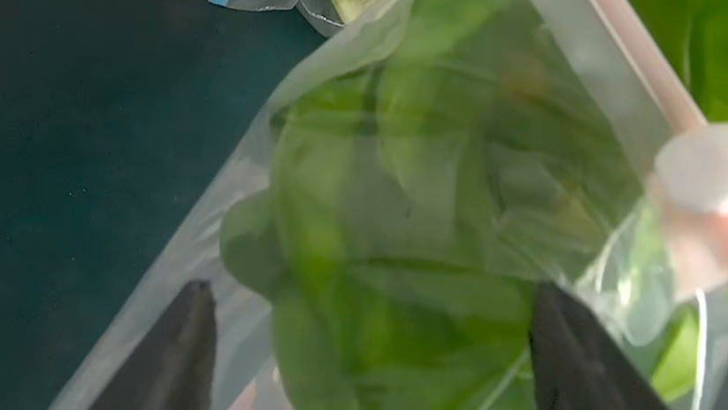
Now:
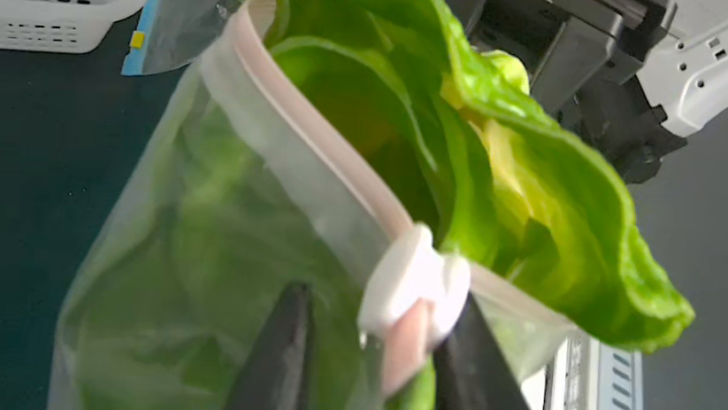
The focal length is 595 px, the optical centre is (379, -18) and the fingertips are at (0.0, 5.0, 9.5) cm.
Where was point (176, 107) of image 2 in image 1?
out of view
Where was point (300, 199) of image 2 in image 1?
[579, 66]
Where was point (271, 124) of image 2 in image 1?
out of view
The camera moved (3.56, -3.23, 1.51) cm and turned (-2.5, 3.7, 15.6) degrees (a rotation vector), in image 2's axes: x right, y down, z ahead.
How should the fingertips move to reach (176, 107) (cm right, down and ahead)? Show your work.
Same point in image 1: out of view, so can't triangulate
Depth by eye: about 11.0 cm
Right of the camera = (x - centre x) * depth / focal length = (176 - 379) * 11.0 / 595 = -3.8 cm
Down from the camera = (y - centre y) * depth / focal length = (107 - (-18)) * 11.0 / 595 = 2.3 cm
Offset = (right, down, depth) - fingertips = (-3.8, 2.3, 11.0) - (0.0, 5.0, 9.5) = (-3.8, -2.7, 1.5) cm
If I closed now, would that point be between the fingertips? no
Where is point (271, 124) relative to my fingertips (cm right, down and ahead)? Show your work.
Same point in image 1: out of view, so can't triangulate
Depth by eye: about 9.2 cm
Right of the camera = (x - centre x) * depth / focal length = (271 - 379) * 9.2 / 595 = -1.7 cm
Down from the camera = (y - centre y) * depth / focal length = (124 - (-18)) * 9.2 / 595 = 2.2 cm
Offset = (right, down, depth) - fingertips = (-1.7, 2.2, 9.2) - (0.0, 5.0, 9.5) = (-1.7, -2.8, -0.3) cm
If I closed now, would that point be between the fingertips? no
